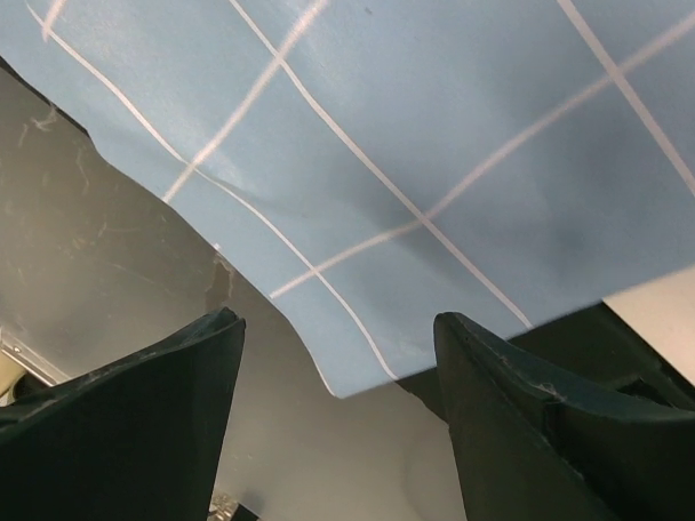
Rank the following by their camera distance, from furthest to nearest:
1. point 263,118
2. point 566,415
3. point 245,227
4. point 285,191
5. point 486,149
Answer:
point 245,227 > point 285,191 > point 263,118 > point 486,149 > point 566,415

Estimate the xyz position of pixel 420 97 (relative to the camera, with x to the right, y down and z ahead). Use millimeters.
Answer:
(28, -62, 174)

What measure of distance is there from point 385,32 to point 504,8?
0.134 feet

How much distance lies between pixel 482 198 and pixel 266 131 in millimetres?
100

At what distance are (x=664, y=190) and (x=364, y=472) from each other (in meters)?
0.30

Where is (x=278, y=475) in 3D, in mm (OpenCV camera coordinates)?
(-68, 211, 438)

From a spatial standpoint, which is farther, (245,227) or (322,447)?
(322,447)

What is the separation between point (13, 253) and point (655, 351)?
46.0cm

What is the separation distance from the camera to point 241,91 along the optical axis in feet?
0.65

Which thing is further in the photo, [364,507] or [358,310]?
[364,507]

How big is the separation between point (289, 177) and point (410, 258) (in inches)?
2.78

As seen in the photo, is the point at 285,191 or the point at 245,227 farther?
the point at 245,227

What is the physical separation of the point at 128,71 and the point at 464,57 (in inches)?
6.09

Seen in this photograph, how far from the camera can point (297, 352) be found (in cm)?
30.3

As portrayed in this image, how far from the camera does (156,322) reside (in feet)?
1.16

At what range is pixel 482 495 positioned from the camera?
0.10 meters

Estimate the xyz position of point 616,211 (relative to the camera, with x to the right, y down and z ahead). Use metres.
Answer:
(0.105, -0.019, 0.177)

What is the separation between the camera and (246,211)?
0.787 feet

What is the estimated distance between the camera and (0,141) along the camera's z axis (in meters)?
0.29

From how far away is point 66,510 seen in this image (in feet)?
0.20

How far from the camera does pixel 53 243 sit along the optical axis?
34.3 centimetres

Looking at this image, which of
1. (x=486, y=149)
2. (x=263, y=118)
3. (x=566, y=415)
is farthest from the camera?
(x=263, y=118)

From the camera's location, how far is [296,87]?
18.9 cm
